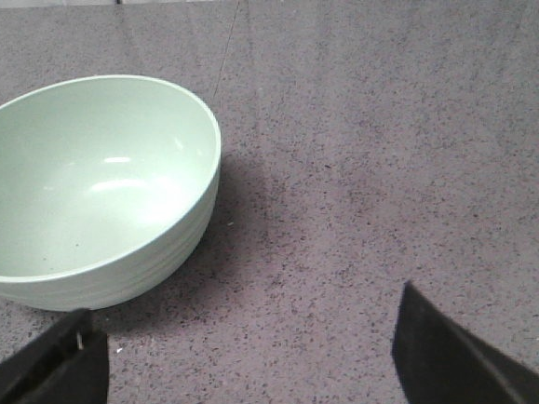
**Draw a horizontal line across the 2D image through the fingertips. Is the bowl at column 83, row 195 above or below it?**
above

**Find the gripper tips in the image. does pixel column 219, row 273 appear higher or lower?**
higher

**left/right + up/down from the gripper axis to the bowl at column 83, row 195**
left: 13.7 cm / down: 5.4 cm

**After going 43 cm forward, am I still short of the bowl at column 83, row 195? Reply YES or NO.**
NO

